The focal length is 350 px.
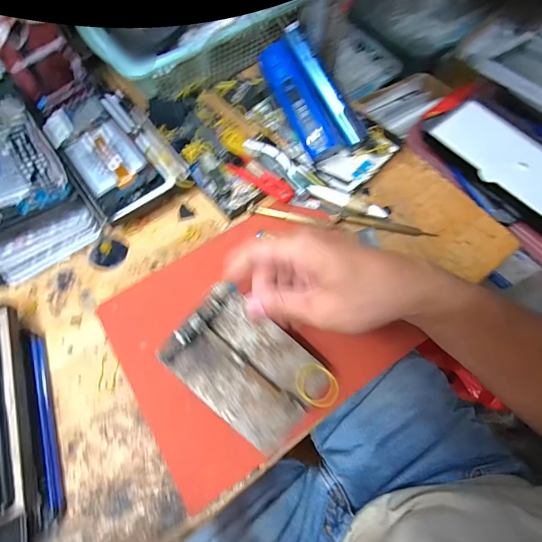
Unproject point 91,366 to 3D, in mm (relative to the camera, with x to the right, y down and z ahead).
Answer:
(-167, 89, 323)

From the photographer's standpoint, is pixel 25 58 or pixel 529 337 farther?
pixel 25 58

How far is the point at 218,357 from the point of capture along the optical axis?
0.273 meters

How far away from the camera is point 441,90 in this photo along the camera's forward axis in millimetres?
543

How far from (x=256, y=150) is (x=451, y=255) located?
23.5cm

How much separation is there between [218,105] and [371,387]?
42.4 centimetres

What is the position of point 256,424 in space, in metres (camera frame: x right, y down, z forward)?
(-0.011, 0.117, 0.264)

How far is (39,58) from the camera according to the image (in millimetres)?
364

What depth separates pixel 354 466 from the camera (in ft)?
1.436

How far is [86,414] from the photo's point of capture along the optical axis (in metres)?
0.306

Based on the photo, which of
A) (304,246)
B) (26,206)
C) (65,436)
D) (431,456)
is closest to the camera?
(304,246)

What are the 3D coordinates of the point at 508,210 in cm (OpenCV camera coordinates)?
(27.1, -6.8, 39.5)

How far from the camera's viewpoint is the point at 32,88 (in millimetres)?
376

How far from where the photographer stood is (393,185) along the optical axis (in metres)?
0.388

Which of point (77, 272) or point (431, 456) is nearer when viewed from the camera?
point (77, 272)

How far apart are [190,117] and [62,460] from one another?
376mm

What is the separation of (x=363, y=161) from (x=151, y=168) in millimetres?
237

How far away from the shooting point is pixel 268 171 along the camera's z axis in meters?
0.383

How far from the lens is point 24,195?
33.4 cm

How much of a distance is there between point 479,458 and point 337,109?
0.440 m

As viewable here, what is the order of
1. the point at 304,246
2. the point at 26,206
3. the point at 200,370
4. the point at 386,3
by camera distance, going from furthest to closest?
the point at 386,3, the point at 26,206, the point at 200,370, the point at 304,246

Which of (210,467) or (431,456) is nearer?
(210,467)

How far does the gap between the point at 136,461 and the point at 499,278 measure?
488 millimetres
